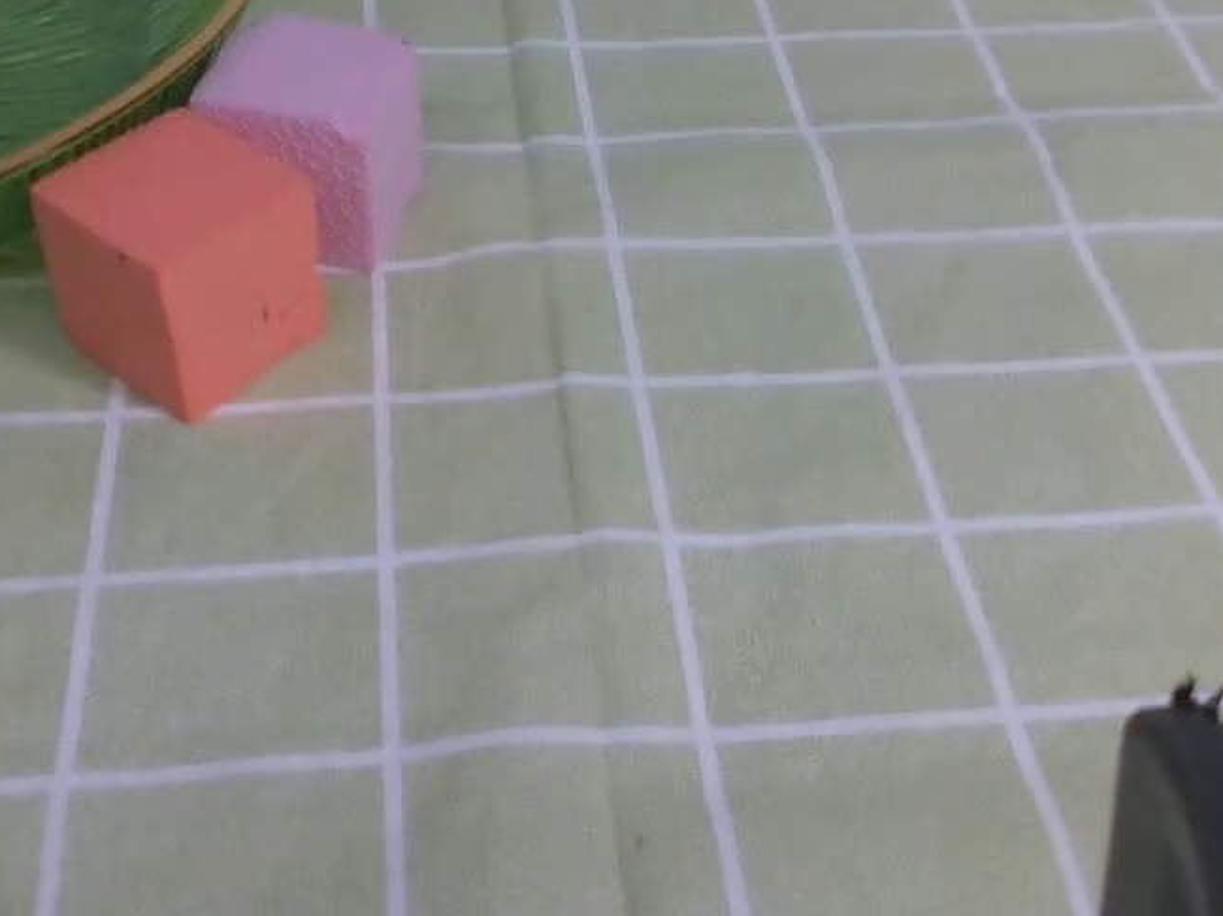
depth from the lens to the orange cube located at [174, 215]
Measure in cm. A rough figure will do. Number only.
31
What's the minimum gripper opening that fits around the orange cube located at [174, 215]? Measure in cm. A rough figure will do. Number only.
6
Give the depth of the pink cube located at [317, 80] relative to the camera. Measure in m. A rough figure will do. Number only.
0.35
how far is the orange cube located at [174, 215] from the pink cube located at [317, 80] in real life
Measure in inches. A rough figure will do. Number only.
2
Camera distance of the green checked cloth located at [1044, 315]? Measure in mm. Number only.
362
